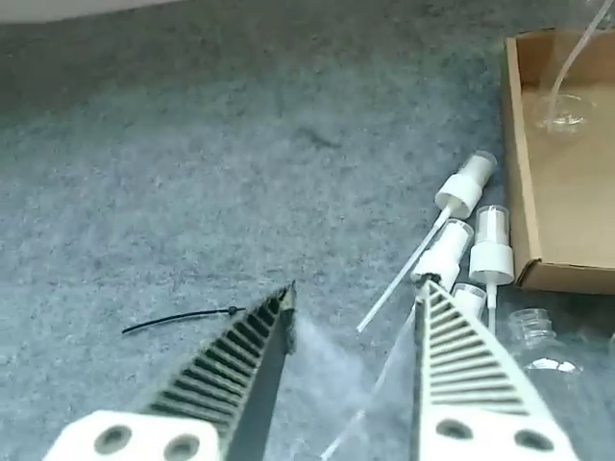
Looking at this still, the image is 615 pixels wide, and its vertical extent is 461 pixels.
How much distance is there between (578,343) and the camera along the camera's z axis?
224 mm

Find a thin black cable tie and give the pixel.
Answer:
(181, 317)

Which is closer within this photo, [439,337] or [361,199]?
[439,337]

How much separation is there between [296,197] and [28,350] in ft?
0.684

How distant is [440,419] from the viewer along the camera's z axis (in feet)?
0.235

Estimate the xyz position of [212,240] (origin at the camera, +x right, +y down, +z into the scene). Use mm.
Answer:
(-65, 7, 299)

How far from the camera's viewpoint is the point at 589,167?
0.261 meters

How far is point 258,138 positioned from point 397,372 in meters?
0.194

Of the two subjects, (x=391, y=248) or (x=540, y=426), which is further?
(x=391, y=248)

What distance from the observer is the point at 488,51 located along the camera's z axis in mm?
318

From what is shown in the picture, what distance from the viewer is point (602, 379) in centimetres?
21.5

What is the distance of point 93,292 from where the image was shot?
0.989ft

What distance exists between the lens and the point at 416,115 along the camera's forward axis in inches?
12.09

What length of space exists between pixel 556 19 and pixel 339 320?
27.2 cm

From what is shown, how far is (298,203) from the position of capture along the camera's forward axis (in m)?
0.296

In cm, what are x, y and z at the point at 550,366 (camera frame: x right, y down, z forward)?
(11.0, 6.2, 19.7)

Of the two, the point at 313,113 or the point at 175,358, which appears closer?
the point at 175,358

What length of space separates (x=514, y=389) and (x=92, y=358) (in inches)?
10.73
